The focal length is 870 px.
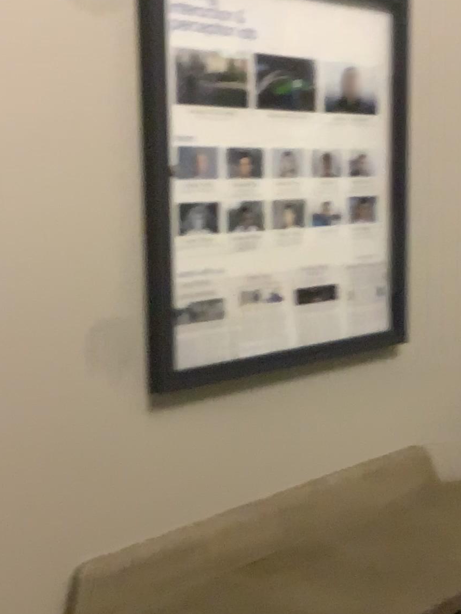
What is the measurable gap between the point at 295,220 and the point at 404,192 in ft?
1.63

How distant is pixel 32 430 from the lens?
2070 mm

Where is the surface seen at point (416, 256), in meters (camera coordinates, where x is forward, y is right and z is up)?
(2.89, 0.63, 0.17)

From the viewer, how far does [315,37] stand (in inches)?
97.8

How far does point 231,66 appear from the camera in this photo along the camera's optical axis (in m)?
2.31

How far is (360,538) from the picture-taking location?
258 centimetres

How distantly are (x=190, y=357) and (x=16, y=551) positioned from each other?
2.06 ft

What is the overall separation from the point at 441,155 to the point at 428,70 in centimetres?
29

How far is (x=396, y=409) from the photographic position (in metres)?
2.91

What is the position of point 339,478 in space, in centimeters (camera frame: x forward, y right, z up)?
(272, 34, -53)

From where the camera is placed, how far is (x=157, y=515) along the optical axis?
2332mm

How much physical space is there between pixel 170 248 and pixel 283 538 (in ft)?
3.02

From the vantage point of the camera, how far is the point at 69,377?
211cm

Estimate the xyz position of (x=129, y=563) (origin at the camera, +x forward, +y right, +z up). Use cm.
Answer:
(223, -25, -64)

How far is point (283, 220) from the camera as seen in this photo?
2.49 m

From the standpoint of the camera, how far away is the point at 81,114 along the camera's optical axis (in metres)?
2.06
